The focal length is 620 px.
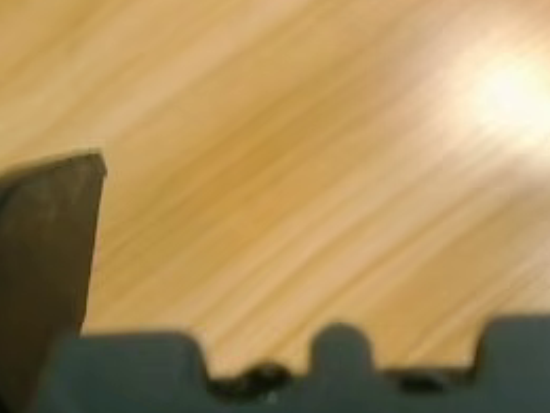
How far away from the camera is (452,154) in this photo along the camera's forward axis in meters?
0.28

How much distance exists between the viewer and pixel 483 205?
0.28 meters

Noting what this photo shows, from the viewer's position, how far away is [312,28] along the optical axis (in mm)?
278

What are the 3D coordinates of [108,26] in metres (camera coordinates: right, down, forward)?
(-0.072, -0.078, 0.276)

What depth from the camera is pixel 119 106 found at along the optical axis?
0.911ft

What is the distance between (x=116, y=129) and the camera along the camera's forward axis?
0.28 m

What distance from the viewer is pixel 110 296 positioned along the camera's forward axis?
0.924 feet

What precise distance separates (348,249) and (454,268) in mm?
50

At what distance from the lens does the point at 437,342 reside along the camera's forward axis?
0.29 meters

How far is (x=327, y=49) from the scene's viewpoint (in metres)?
0.28

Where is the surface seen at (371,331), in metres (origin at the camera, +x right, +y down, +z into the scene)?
(0.045, 0.057, 0.285)

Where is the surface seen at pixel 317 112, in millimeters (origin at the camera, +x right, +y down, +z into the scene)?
(19, -42, 280)

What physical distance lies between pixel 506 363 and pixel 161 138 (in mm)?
240

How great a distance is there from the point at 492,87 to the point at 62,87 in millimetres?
192

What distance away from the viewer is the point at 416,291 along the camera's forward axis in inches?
11.20

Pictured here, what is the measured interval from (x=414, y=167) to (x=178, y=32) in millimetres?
121
